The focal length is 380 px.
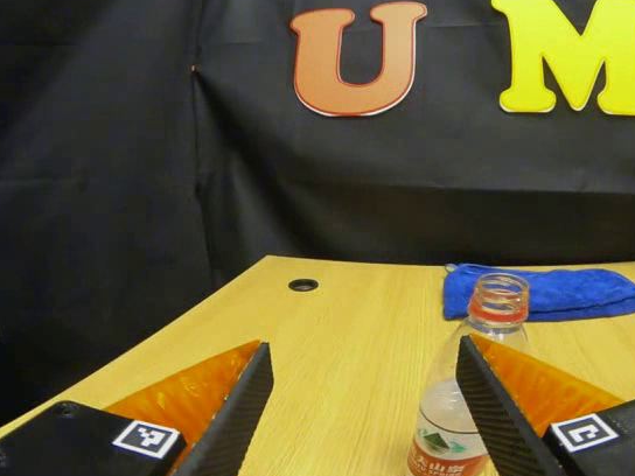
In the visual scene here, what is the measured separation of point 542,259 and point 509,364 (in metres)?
0.613

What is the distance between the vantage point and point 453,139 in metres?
0.600

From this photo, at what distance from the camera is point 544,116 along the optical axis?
1.733 ft

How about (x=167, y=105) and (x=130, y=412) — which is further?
(x=167, y=105)

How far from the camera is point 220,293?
2.009ft

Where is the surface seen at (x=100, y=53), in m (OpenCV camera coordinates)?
(-0.465, -0.403, 0.583)

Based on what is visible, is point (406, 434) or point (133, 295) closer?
point (406, 434)

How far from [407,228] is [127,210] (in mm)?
570

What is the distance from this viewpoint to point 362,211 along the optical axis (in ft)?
2.324

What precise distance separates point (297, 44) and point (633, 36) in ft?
2.271

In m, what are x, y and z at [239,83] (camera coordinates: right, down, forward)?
(-0.175, -0.365, 0.718)

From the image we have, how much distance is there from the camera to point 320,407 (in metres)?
0.334

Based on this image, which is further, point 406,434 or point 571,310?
point 571,310

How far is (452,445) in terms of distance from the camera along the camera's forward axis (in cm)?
17.2

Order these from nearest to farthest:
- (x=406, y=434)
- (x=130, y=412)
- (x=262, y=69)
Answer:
1. (x=130, y=412)
2. (x=406, y=434)
3. (x=262, y=69)

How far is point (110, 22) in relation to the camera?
572 mm

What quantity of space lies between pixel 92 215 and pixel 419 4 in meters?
0.797

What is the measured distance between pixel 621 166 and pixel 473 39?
38.6 centimetres

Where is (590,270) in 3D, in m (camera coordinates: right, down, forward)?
(0.457, 0.079, 0.511)

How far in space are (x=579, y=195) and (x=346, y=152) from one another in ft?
1.465

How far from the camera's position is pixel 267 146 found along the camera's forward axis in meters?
0.729

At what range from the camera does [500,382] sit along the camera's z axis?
10.3cm

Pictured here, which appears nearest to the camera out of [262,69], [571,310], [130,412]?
[130,412]
